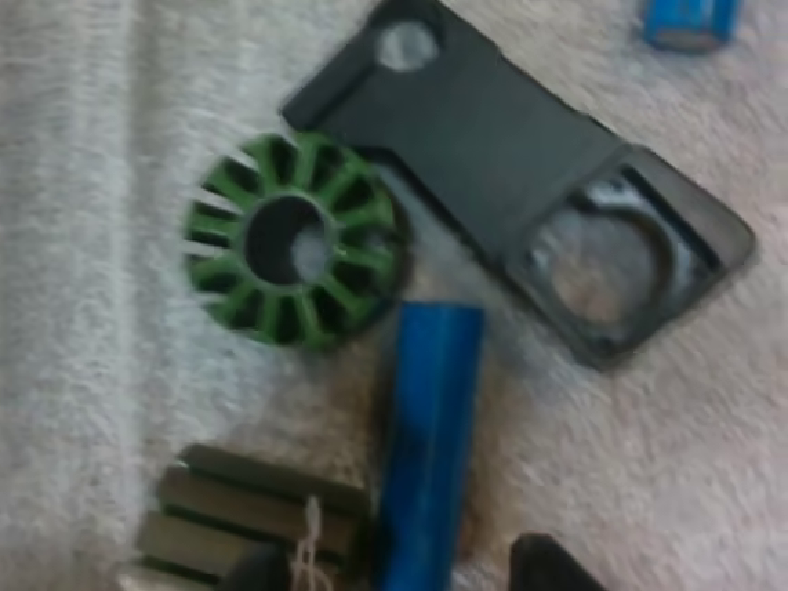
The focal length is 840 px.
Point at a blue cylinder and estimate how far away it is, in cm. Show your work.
Pixel: (428, 448)
Opposite edges: (390, 449), (468, 459)
Size in the image = √((468 − 390)² + (459 − 449)²) = 79 px
Actual size ≈ 1.6 cm
Depth = focal length × actual size / size in the image = 840 × 1.6 / 79 = 17.0 cm
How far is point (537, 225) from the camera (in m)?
0.16
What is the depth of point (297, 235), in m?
0.15
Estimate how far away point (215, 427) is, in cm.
18.9
